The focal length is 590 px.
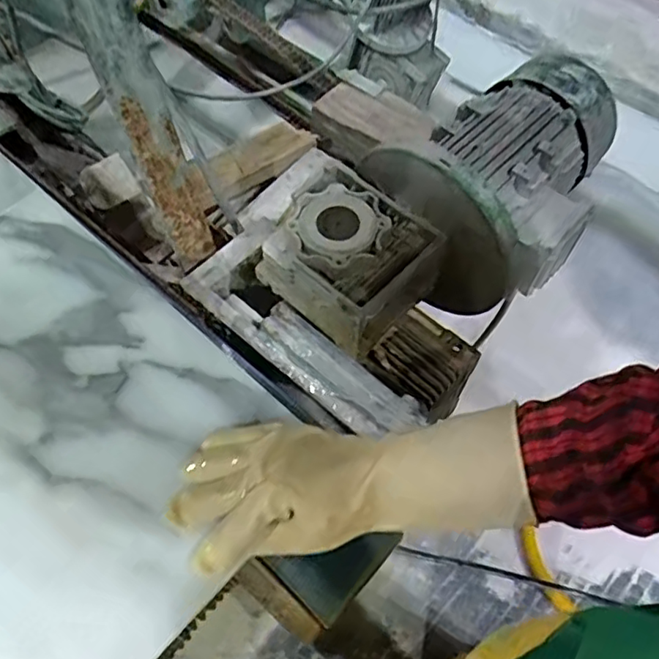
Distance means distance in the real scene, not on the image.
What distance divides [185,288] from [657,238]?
1.364 m

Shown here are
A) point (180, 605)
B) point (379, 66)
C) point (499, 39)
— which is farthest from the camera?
point (499, 39)

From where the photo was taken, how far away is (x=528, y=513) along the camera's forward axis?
38.2 centimetres

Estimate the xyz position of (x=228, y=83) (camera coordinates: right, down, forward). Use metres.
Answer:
(-0.272, -0.667, 1.589)

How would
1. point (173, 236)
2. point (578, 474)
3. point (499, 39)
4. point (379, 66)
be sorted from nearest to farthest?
point (578, 474)
point (173, 236)
point (379, 66)
point (499, 39)

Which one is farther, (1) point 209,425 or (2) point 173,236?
(2) point 173,236

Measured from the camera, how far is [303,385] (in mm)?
590

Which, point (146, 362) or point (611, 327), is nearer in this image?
point (146, 362)

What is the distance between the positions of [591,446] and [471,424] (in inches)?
3.33

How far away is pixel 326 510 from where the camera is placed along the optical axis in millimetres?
423

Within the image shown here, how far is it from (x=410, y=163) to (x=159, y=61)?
5.458 feet

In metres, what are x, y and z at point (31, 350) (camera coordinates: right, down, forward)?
(-0.285, 0.020, 0.562)

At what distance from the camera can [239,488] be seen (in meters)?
0.467

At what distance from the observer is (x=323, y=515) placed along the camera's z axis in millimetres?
423

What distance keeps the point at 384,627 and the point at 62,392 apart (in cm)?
85.3

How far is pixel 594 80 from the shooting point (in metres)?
0.604

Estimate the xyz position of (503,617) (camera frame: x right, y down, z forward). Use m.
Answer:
(0.334, 0.553, 1.127)

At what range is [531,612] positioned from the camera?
44.72 inches

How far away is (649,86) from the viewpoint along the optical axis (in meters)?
1.693

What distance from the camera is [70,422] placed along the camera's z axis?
52.2 centimetres

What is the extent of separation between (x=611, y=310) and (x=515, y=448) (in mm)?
1179

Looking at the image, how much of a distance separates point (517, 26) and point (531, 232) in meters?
1.596

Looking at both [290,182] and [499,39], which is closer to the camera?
[290,182]
